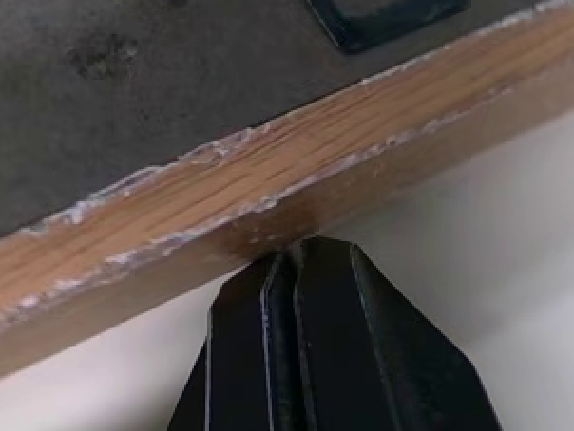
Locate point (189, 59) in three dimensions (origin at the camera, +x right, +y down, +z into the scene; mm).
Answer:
(-13, -20, 96)

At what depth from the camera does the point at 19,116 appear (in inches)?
3.58

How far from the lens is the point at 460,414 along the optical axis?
66 millimetres

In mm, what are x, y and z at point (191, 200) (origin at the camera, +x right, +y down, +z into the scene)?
(-11, -2, 88)

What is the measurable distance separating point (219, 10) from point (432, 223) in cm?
4.3

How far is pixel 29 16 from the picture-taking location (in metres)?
0.097

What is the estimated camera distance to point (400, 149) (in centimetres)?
9.0

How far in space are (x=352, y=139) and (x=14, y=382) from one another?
0.189 ft

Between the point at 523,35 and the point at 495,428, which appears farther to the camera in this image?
the point at 523,35

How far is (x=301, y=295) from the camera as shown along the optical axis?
8.6cm

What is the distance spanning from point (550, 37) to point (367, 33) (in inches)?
0.88

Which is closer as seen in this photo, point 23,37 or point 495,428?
point 495,428

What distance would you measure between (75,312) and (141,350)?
0.84 inches

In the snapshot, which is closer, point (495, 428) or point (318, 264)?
point (495, 428)

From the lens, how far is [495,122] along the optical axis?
0.320ft

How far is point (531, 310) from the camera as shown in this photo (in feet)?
0.353

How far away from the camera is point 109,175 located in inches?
3.52

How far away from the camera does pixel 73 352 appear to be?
0.104 meters

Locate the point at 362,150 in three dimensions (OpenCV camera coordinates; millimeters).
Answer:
(8, -7, 87)

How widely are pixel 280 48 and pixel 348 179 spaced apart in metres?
0.019

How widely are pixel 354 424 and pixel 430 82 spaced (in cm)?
4.5
